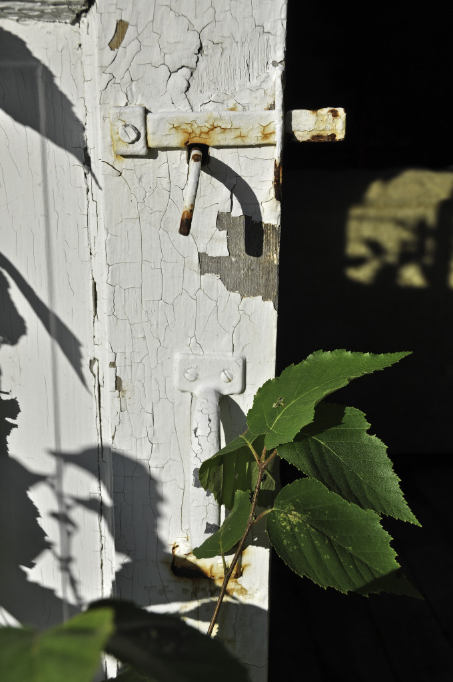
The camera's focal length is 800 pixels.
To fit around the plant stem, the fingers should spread 0.003 m.
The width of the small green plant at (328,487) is 0.148 m.
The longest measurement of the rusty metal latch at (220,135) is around 0.161 m.
